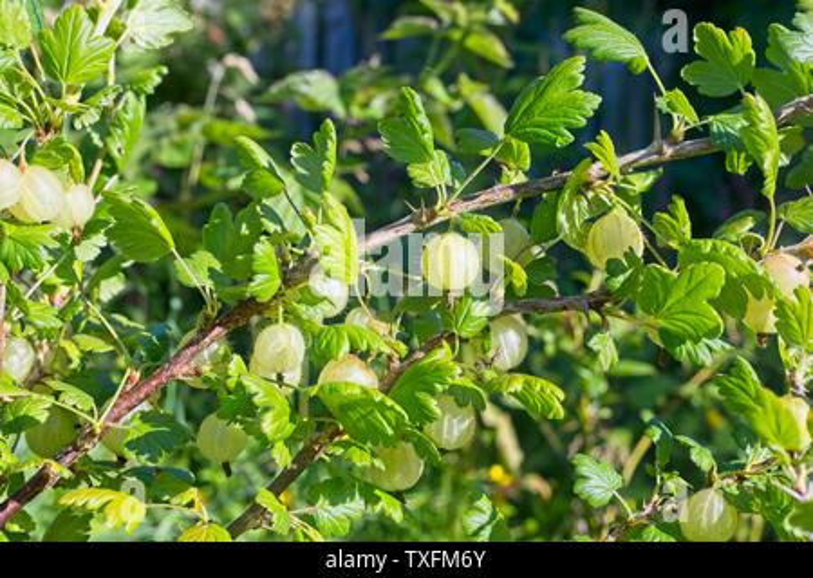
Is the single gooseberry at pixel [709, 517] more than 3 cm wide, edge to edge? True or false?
False
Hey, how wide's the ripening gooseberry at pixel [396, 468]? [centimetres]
1.8 cm
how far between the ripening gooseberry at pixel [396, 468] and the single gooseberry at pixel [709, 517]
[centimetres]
9.7 cm
